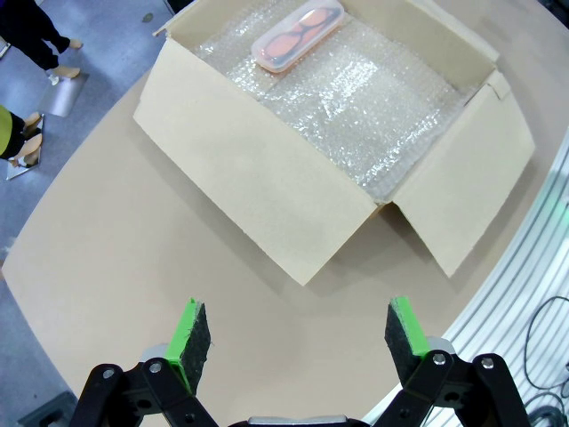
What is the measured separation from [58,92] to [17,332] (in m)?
1.516

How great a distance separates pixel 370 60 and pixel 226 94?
232 millimetres

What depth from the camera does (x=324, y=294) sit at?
0.392 m

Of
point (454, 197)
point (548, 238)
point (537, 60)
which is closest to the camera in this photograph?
point (454, 197)

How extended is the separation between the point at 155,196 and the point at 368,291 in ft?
1.034

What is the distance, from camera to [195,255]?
41.2 cm

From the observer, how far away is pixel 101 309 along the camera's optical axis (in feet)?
1.350

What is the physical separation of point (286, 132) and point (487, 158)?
0.235 metres

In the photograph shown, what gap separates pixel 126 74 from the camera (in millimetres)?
1546

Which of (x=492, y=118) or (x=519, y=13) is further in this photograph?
(x=519, y=13)

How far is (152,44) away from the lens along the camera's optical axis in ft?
5.118

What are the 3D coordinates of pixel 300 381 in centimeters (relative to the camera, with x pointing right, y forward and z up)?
(2.1, 37.6, -20.7)

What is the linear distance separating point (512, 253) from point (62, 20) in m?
2.979

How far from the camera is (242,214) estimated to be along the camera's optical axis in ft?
1.180

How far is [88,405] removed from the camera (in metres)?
0.070

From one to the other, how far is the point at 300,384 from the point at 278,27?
499 millimetres

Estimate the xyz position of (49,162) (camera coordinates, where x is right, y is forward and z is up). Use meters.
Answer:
(-1.378, 1.523, 0.330)

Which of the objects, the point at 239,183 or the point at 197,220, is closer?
the point at 239,183

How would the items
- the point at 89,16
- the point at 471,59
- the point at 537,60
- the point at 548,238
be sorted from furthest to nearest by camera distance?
the point at 89,16
the point at 548,238
the point at 537,60
the point at 471,59

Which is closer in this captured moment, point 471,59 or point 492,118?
point 492,118

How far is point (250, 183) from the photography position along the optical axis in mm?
349

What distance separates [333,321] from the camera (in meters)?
0.385

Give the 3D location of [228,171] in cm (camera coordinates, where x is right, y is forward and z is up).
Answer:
(-6.3, 35.7, 5.3)
